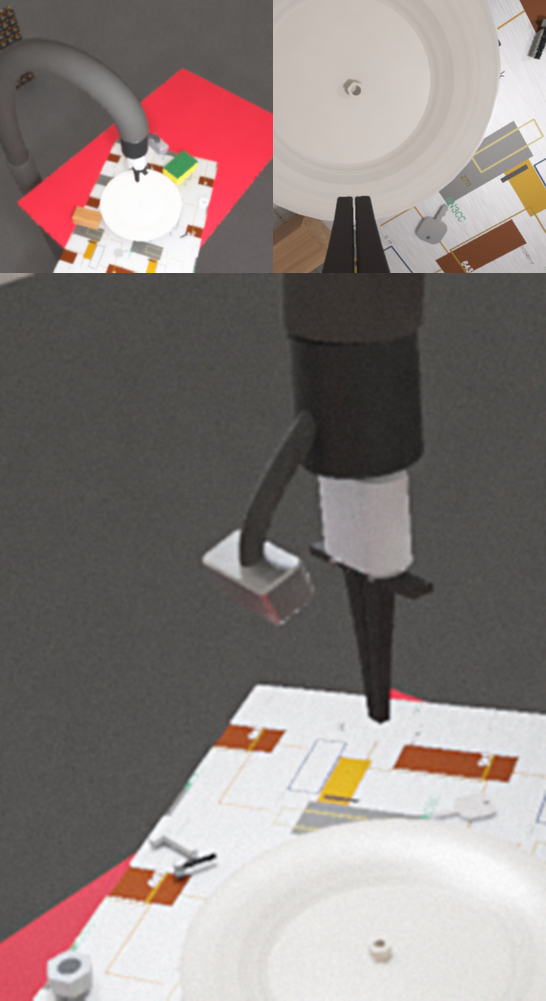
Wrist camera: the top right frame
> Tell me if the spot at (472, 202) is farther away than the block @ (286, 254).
yes
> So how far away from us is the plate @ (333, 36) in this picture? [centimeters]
24.7 cm
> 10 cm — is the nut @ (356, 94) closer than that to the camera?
no
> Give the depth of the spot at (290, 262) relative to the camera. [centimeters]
27.3 cm
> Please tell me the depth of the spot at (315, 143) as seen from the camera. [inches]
10.7 in
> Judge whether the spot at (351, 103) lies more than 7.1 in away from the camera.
yes
